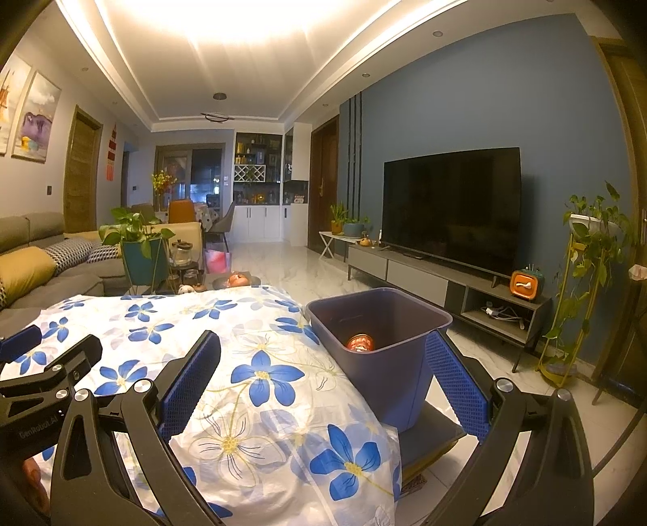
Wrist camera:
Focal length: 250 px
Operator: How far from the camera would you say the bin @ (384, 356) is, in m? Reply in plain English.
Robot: The bin @ (384, 356) sits about 0.33 m away.
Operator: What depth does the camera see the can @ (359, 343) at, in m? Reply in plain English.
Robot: I'd estimate 0.46 m.
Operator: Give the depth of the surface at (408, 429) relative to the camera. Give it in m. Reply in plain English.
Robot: Its depth is about 0.42 m.
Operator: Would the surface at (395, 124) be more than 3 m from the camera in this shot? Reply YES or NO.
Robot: NO
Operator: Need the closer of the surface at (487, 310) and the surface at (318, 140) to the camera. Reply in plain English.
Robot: It looks like the surface at (487, 310) is nearer.
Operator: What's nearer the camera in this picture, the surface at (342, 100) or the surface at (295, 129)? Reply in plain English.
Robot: Closer: the surface at (342, 100)
